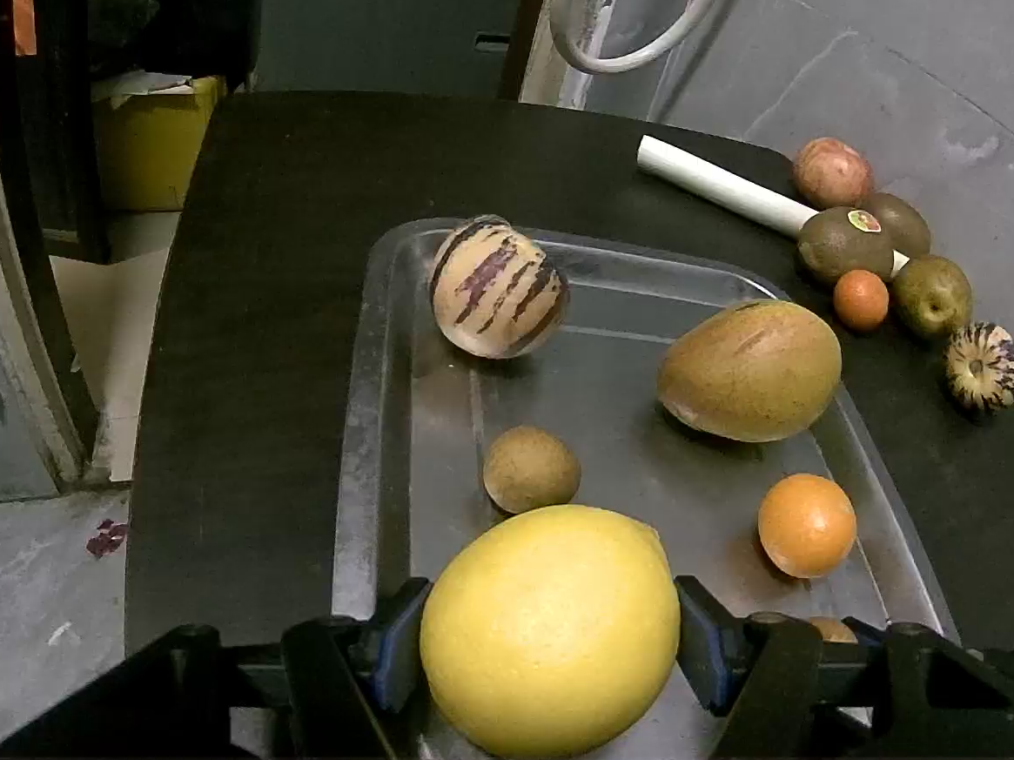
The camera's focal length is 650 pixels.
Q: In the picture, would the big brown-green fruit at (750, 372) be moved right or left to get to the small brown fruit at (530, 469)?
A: left
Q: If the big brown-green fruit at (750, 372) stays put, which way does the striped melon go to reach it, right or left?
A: right
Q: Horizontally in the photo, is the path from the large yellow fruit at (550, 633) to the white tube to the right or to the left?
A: right
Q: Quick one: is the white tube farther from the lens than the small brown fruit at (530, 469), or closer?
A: farther
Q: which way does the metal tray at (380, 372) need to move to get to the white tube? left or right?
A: right
